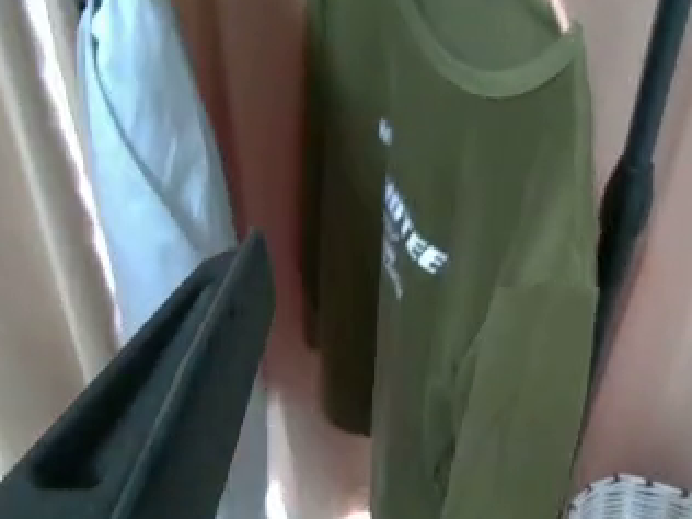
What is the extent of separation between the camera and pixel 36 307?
3.208 feet

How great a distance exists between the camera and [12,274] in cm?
94.9

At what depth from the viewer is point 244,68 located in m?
0.67

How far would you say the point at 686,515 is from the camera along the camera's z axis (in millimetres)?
699

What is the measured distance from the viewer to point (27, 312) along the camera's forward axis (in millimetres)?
991

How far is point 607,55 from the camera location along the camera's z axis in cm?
60.0

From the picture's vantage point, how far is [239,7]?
2.083ft

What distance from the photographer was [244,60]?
0.66 meters

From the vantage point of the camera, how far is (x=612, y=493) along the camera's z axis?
73.5 centimetres
